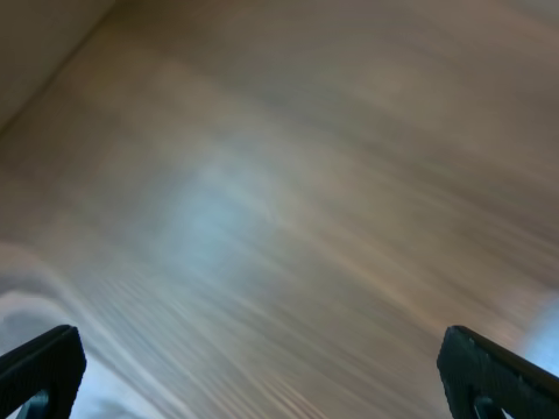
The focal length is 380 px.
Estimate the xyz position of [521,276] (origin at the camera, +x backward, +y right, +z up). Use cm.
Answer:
(-37.0, 23.3, -6.5)

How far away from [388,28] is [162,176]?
312 mm

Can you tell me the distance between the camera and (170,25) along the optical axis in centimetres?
45.8

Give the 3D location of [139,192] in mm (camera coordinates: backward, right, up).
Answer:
(-405, -153, 18)

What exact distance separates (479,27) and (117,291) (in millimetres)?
497

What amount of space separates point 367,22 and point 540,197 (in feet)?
0.885

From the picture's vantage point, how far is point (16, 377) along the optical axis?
0.069m

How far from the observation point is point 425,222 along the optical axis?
0.386 metres

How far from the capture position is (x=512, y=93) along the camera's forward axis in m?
0.418

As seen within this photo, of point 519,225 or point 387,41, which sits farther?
point 387,41

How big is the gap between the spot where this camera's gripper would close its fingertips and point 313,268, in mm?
287

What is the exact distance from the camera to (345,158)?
16.01 inches

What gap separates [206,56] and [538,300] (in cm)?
43.5

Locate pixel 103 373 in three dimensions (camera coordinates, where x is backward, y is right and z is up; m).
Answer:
(-0.361, -0.173, -0.160)

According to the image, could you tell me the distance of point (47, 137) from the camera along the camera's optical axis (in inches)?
16.78

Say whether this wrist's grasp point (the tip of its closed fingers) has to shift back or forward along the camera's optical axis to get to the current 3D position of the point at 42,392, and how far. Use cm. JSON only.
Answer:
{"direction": "back", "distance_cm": 1.7}

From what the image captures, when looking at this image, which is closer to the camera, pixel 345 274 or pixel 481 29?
pixel 345 274

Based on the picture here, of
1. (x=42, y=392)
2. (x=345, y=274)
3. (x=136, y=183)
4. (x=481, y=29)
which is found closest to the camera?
(x=42, y=392)

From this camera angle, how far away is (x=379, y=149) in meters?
0.408

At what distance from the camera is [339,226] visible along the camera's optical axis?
0.389 meters

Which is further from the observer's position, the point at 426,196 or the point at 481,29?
the point at 481,29

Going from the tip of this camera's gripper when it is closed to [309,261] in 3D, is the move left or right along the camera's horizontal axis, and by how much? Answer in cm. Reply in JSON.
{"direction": "right", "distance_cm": 3.4}

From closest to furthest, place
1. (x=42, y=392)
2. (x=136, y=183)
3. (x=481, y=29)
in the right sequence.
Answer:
(x=42, y=392)
(x=136, y=183)
(x=481, y=29)

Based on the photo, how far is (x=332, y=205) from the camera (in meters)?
0.394

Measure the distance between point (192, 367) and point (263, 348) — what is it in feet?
0.232

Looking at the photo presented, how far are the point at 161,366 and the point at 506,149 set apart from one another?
0.415 meters

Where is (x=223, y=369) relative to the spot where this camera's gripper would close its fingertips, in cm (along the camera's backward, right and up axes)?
(-26.3, -5.0, -11.9)
